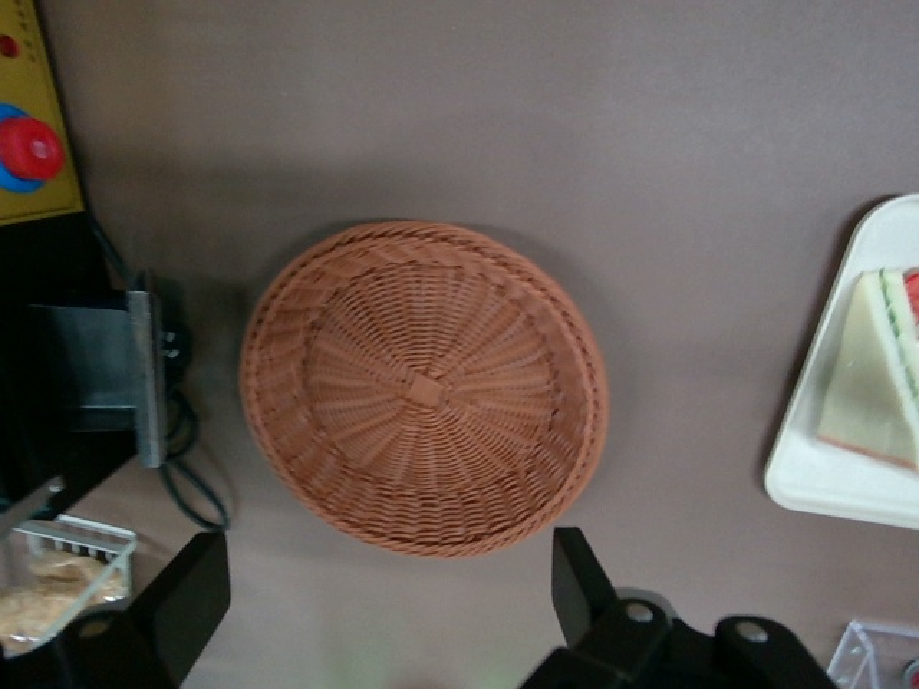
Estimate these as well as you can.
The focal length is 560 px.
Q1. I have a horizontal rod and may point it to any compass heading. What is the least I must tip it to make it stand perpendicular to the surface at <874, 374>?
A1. ~16°

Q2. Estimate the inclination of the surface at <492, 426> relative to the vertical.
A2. ~90°

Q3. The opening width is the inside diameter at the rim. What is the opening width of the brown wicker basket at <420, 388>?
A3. ~272mm

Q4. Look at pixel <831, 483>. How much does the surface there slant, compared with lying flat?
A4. ~2°

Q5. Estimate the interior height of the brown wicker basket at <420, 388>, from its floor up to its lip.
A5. ~45mm

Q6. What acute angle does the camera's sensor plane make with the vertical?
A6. ~67°

